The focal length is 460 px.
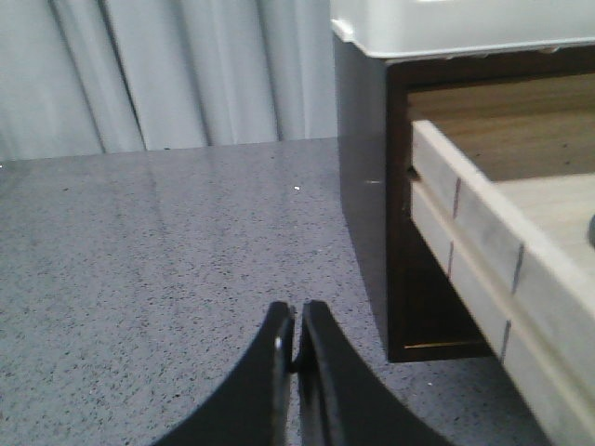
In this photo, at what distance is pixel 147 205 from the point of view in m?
0.593

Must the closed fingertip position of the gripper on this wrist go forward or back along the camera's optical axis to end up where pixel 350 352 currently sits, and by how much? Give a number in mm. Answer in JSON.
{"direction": "back", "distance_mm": 29}

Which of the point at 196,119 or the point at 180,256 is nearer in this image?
the point at 180,256

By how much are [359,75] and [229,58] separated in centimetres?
44.7

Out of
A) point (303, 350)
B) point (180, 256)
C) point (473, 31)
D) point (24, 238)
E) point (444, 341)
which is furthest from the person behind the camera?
point (24, 238)

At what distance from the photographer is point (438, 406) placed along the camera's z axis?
295 millimetres

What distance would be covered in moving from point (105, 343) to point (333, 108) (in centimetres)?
52.1

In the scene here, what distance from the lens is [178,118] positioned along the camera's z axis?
2.497 feet

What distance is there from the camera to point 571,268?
0.142 meters

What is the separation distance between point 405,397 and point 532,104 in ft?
0.696

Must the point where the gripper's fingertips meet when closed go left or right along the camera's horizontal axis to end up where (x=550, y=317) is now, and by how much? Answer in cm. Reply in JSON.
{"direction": "right", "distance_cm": 8.0}

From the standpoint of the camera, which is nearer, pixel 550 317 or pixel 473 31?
pixel 550 317

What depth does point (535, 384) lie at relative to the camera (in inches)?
6.32

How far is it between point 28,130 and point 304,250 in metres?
0.563

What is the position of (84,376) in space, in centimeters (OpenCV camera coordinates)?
(-15.7, 12.7, 34.0)

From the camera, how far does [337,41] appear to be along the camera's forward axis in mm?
429

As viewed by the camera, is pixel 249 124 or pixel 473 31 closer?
pixel 473 31

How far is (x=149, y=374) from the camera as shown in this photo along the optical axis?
0.337 meters

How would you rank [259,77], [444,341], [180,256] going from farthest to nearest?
[259,77] > [180,256] > [444,341]

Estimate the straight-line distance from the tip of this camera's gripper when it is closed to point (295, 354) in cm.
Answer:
14.2

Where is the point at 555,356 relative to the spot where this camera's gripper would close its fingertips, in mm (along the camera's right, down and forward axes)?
(83, 16, 33)

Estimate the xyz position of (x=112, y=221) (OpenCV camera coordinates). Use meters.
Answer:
(-0.226, 0.021, 0.560)

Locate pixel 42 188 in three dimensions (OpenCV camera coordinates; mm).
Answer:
(-371, -24, 670)

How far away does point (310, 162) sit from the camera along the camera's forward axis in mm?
690

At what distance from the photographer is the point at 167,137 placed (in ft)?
2.546

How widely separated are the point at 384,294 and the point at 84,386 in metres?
0.224

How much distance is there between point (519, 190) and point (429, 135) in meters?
0.082
